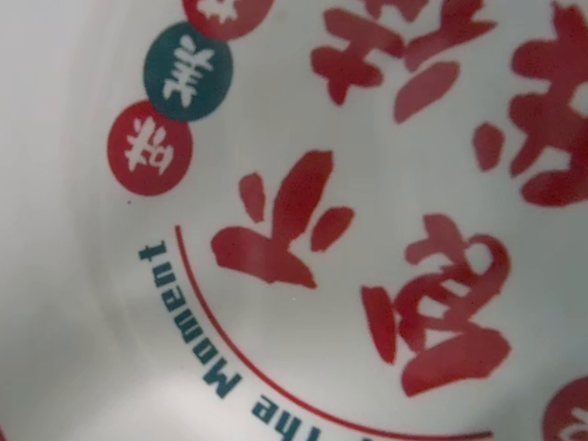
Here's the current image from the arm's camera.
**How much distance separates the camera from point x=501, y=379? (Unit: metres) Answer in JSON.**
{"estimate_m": 0.102}

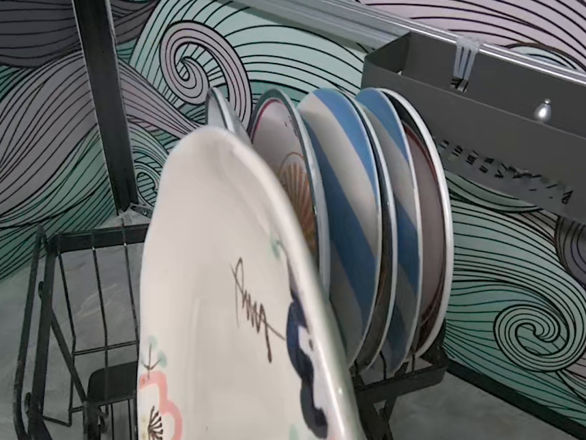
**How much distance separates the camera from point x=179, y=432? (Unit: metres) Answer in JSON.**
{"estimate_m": 0.194}

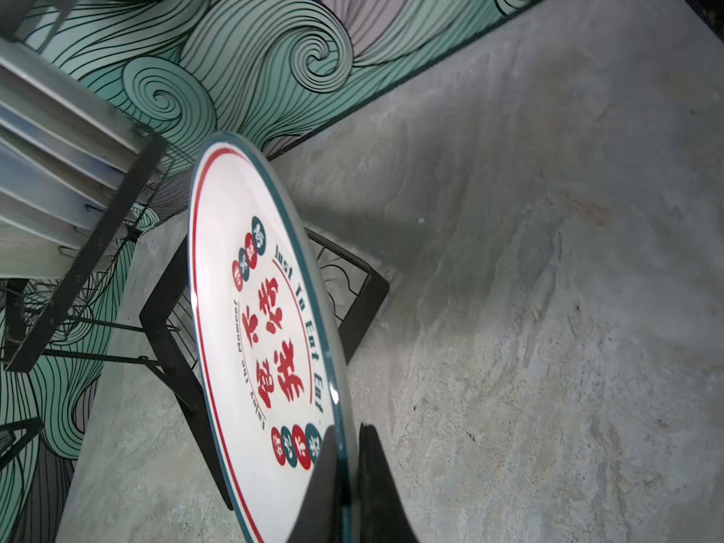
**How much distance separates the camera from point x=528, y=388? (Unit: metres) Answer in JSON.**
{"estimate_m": 0.293}

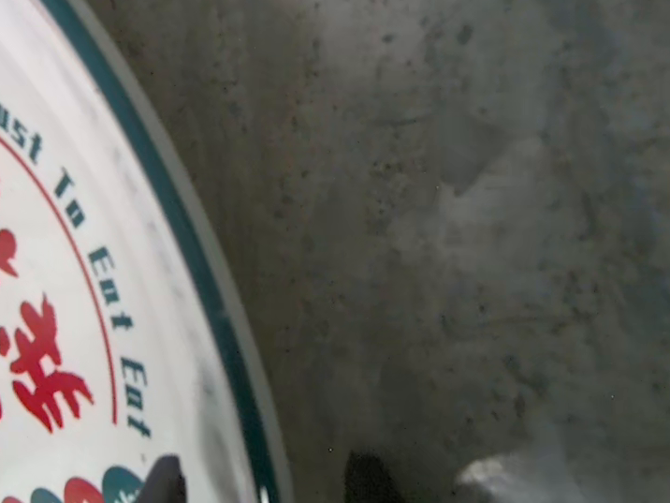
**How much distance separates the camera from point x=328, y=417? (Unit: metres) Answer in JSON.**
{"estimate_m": 0.104}

